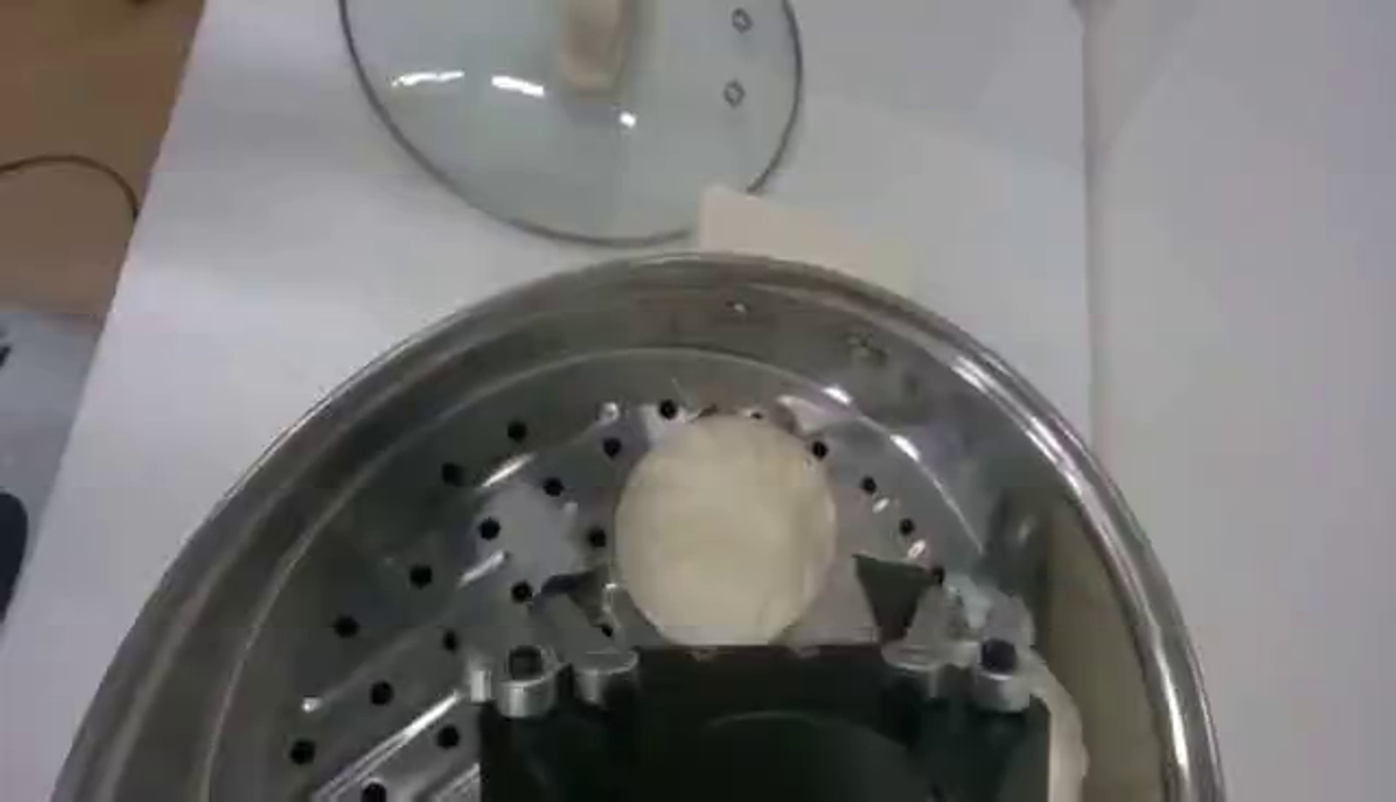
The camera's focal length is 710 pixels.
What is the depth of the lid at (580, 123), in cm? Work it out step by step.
Real span ≈ 25.4 cm
Edges: (384, 123), (792, 123)
Span in the image = 792 - 384 = 408 px
Distance = focal length × real span / span in the image = 710 × 25.4 / 408 = 44.2 cm
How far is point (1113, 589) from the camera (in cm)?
22.6
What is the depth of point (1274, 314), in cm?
41.3
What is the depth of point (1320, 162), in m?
0.402
